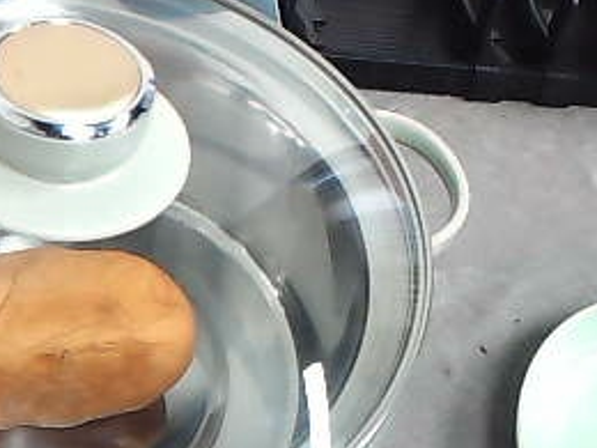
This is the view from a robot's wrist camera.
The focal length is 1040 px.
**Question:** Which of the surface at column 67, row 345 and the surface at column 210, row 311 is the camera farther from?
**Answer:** The surface at column 210, row 311

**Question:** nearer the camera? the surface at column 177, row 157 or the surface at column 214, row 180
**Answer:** The surface at column 177, row 157

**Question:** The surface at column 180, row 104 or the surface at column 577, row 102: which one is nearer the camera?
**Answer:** The surface at column 180, row 104

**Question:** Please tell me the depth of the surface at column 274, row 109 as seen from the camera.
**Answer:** 405 millimeters

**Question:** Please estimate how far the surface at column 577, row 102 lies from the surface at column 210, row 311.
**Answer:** 315 millimeters

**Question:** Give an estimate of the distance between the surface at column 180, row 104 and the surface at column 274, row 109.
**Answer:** 40 millimeters

